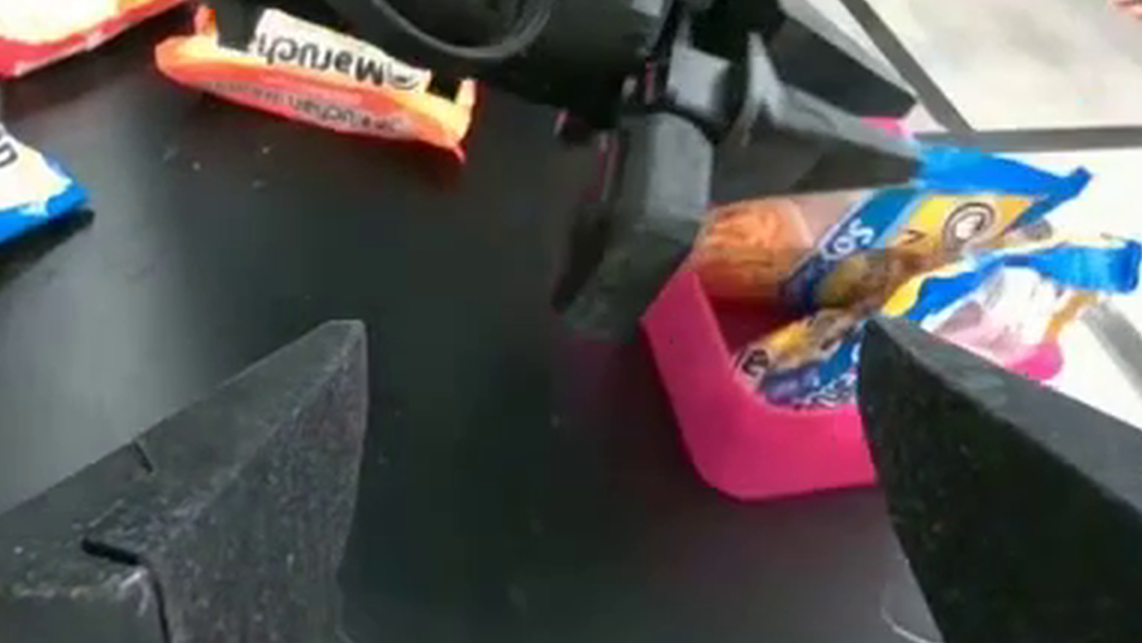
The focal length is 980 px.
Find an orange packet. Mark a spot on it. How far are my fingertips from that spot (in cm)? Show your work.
Where the fingertips would meet: pixel (641, 372), depth: about 10.9 cm
Orange packet: pixel (321, 85), depth: about 44.0 cm
Ahead = object depth - fingertip depth = 44.0 - 10.9 = 33.1 cm
Right of the fingertips: about -11.2 cm
Down from the fingertips: about -7.3 cm
Distance = sqrt(ahead^2 + right^2 + down^2) = sqrt(33.1^2 + (-11.2)^2 + (-7.3)^2) = 35.7 cm
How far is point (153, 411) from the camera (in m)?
0.34
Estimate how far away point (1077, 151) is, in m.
2.07
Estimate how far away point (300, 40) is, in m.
0.44
